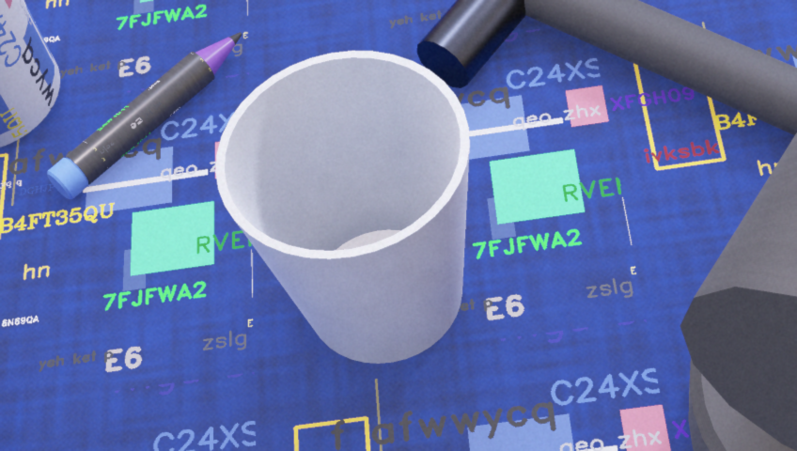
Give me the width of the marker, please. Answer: Roughly 15mm.
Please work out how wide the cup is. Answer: Roughly 83mm.
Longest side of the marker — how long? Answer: Roughly 107mm.
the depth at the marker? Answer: Roughly 647mm.
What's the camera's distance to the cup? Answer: Roughly 590mm.
